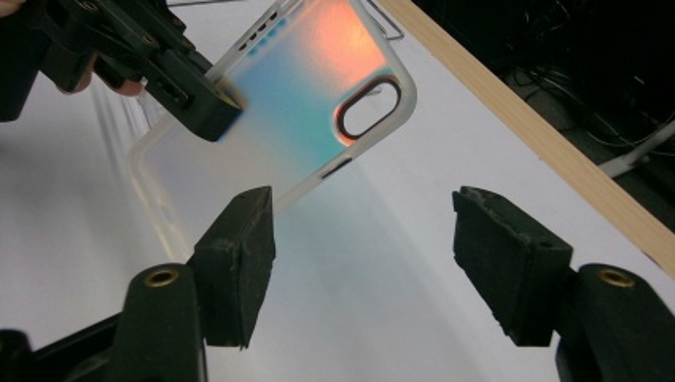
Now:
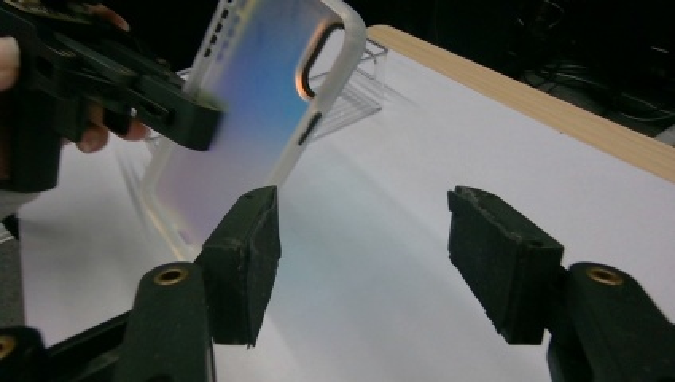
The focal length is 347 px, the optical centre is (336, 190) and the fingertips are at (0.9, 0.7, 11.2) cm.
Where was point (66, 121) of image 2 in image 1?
[59, 67]
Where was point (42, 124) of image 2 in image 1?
[24, 58]
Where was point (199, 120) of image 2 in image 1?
[217, 113]
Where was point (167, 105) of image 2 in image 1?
[187, 90]
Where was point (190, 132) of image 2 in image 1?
[204, 122]
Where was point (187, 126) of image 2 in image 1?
[203, 116]
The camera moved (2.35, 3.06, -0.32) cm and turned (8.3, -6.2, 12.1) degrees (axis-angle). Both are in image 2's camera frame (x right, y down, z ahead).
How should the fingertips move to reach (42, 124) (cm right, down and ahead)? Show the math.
Same point in image 1: (24, 58)
Lens distortion: small
Corrected for the turn = (24, 58) rotated by (-8.3, 6.2, -12.1) degrees = (80, 177)
Parallax in y = 177 - 124 = 53 px
Pixels from centre = 177 - 190 = -13 px
Depth = (focal length × move down - pixels from centre × move ahead) / parallax = (347 × 3.06 - (-13) × (-0.32)) / 53 = (1061.82 - 4.16) / 53 = 1057.66 / 53 = 20.0 cm
Right of the camera ≈ -17.2 cm
Down from the camera ≈ -3.8 cm
From the fingertips = (right, down, depth) - fingertips = (-17.2, -3.8, 20.0) - (0.9, 0.7, 11.2) = (-18.1, -4.5, 8.8) cm
Would the fingertips close on that exact spot? no
